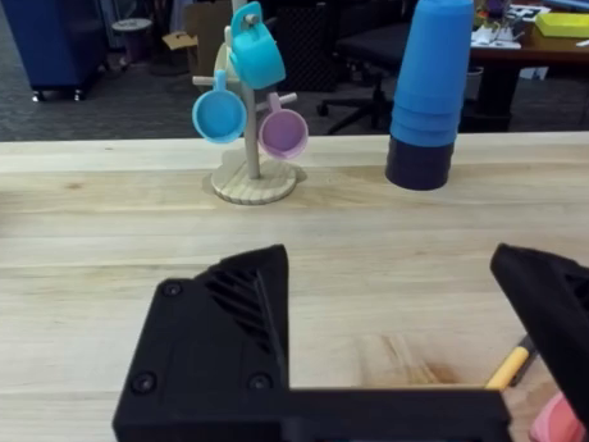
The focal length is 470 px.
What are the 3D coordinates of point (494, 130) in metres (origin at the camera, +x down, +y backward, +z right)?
(-0.299, -1.552, 0.660)

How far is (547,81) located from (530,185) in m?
3.519

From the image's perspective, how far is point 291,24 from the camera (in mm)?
2922

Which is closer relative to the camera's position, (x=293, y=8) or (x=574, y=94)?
(x=293, y=8)

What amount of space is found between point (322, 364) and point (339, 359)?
0.015 m

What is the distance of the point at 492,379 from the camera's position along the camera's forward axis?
13.13 inches

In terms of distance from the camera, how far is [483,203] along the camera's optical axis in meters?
0.527

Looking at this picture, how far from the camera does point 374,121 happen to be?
2.686m

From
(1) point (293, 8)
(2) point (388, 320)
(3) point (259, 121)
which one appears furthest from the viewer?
(1) point (293, 8)

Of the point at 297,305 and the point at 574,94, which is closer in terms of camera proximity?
the point at 297,305

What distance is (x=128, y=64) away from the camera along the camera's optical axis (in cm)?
382.5

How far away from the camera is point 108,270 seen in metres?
0.438

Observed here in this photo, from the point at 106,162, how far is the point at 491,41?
1.180 metres

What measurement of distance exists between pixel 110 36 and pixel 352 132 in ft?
8.422

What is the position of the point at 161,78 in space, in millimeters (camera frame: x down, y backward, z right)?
(-1087, -3559, -1015)

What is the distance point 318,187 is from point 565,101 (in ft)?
10.756

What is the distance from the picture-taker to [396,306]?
15.68 inches

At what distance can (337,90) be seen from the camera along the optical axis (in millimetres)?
3265

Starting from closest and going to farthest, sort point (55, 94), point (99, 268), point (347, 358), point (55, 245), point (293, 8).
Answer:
point (347, 358), point (99, 268), point (55, 245), point (293, 8), point (55, 94)

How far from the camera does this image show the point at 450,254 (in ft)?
1.492

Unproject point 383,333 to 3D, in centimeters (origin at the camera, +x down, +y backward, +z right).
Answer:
(9.0, -37.5, 7.1)

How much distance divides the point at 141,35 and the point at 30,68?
0.998 metres

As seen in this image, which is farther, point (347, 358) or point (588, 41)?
point (588, 41)
